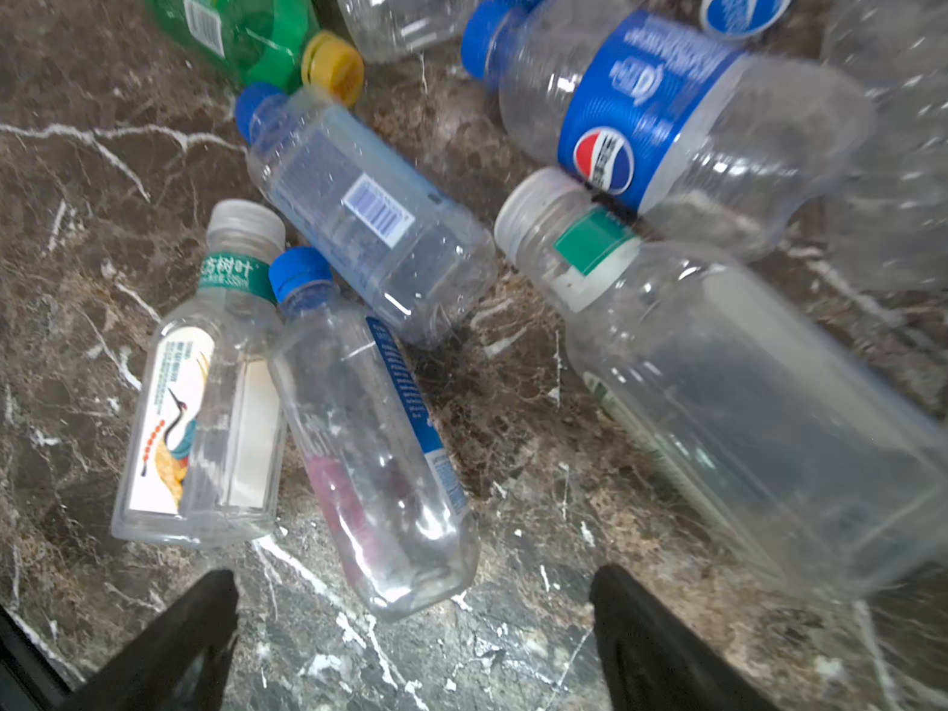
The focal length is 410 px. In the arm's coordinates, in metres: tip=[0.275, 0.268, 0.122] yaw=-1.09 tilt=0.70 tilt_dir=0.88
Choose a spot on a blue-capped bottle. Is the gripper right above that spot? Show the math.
Blue-capped bottle: pixel (385, 480)
Spot straight below the gripper: (463, 527)
Error right in the image ≈ -0.027 m
Error up in the image ≈ 0.017 m
Image right, in the arm's axes = (cos(yaw), sin(yaw)) = (cos(-1.09), sin(-1.09)) = (0.462, -0.887)
Image up, in the arm's axes = (-sin(yaw), cos(yaw)) = (0.887, 0.462)
Move = error right × image right + error up × image up = -0.027 × (0.462, -0.887) + 0.017 × (0.887, 0.462) = (0.003, 0.032) m
Goal = tip + move = (0.275, 0.268) + (0.003, 0.032) = (0.278, 0.300) m
Distance to move = √(0.003² + 0.032²) = 0.032 m
Lined up (within 0.02 m)? 0.032 ≥ 0.02, so no
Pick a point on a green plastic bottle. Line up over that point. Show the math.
Green plastic bottle: pixel (260, 38)
Spot straight below the gripper: (463, 527)
Error right in the image ≈ -0.103 m
Error up in the image ≈ 0.231 m
Image right, in the arm's axes = (cos(yaw), sin(yaw)) = (cos(-1.09), sin(-1.09)) = (0.462, -0.887)
Image up, in the arm's axes = (-sin(yaw), cos(yaw)) = (0.887, 0.462)
Move = error right × image right + error up × image up = -0.103 × (0.462, -0.887) + 0.231 × (0.887, 0.462) = (0.157, 0.198) m
Goal = tip + move = (0.275, 0.268) + (0.157, 0.198) = (0.432, 0.466) m
Distance to move = √(0.157² + 0.198²) = 0.253 m
Lined up already (within 0.02 m)? 0.253 ≥ 0.02, so no
